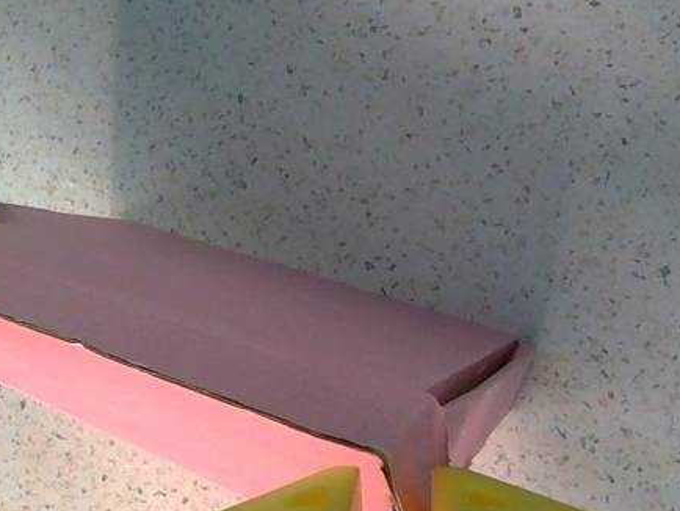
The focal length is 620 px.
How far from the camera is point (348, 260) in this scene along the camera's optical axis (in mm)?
254

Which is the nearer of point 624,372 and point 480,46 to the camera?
point 624,372

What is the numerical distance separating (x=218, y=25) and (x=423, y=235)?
139mm

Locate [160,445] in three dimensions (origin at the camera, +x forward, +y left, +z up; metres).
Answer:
(0.125, 0.036, -0.038)

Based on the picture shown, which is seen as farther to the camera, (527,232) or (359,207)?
(359,207)

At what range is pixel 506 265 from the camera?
0.748 feet

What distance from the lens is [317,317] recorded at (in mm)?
168

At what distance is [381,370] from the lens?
0.12m

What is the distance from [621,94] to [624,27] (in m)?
0.03

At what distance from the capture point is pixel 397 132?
249 mm

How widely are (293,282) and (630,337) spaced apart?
122mm

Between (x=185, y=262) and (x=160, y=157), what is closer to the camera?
(x=185, y=262)

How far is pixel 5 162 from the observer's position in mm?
337

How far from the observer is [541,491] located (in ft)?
0.72

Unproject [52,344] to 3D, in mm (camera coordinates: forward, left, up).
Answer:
(124, 56, -17)

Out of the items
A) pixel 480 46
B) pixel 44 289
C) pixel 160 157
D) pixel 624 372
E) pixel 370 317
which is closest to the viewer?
pixel 44 289

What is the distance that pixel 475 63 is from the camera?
23.7cm

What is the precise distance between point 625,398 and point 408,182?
115mm

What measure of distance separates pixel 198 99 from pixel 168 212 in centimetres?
5.4

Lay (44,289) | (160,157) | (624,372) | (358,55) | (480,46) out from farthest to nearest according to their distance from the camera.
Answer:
(160,157) > (358,55) > (480,46) > (624,372) > (44,289)

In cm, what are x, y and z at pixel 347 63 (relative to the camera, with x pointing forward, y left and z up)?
(26.0, -0.3, 8.1)

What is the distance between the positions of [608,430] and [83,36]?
0.995 ft

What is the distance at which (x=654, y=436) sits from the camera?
0.669ft
